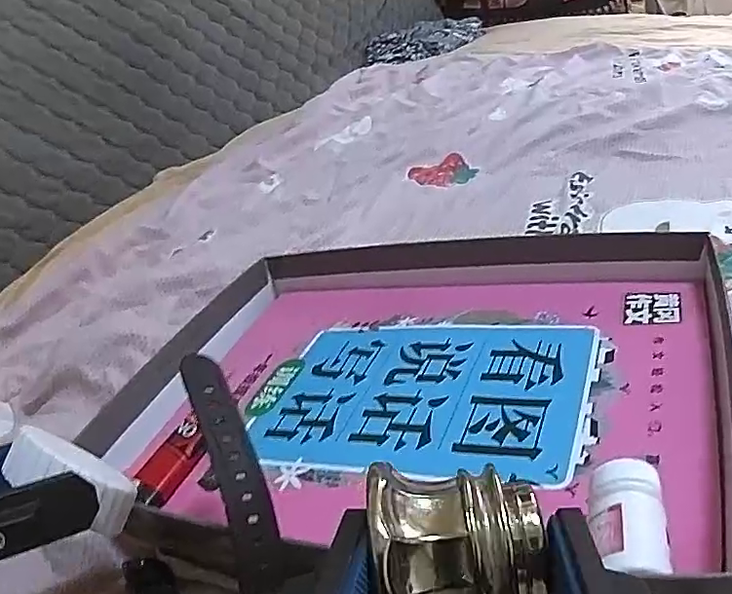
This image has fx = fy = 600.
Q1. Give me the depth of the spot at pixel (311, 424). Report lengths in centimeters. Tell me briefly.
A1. The depth is 29.1 cm.

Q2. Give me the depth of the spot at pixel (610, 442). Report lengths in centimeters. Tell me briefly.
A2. The depth is 22.2 cm.

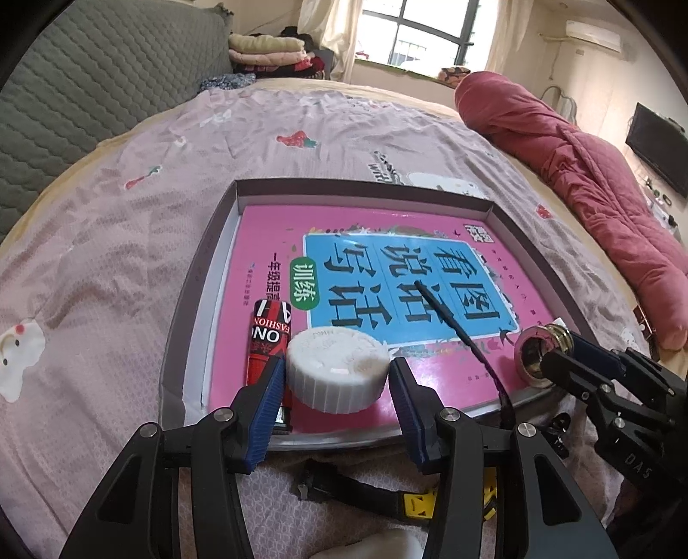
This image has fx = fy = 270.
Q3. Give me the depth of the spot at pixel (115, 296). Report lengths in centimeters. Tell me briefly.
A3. The depth is 15.2 cm.

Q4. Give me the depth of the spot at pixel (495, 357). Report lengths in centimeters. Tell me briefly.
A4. The depth is 16.2 cm.

